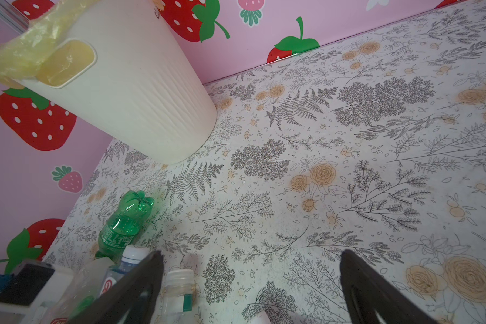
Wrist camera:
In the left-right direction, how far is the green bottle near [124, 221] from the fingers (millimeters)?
Left 247 mm.

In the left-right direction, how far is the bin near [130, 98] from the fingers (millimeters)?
Left 204 mm.

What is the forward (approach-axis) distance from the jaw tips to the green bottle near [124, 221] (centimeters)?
20.8 cm.

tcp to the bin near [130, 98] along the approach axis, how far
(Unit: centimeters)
26.2 cm.

